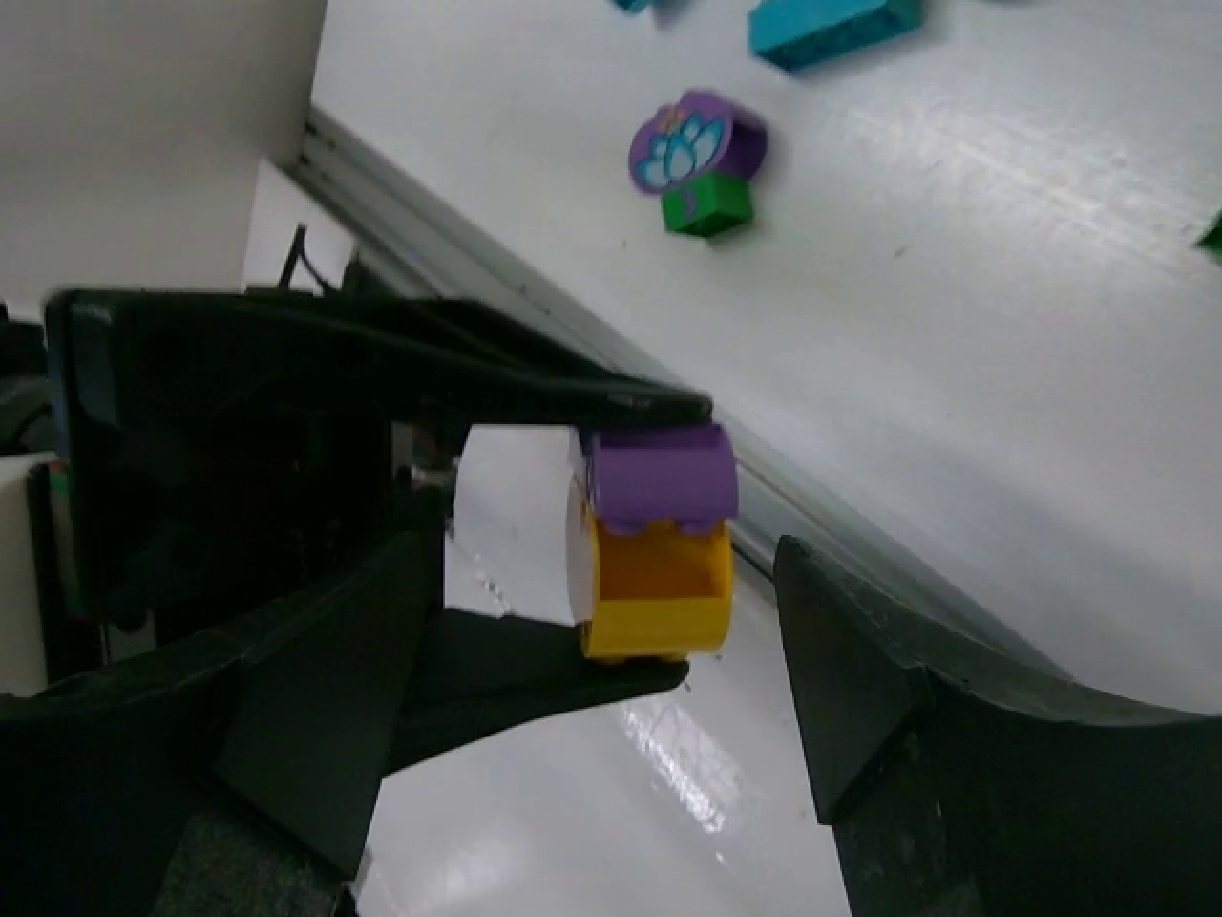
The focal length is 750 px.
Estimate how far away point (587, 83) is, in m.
0.43
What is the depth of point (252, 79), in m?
0.66
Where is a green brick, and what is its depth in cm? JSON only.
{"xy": [707, 205], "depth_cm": 34.9}
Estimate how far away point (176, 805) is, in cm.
6.8
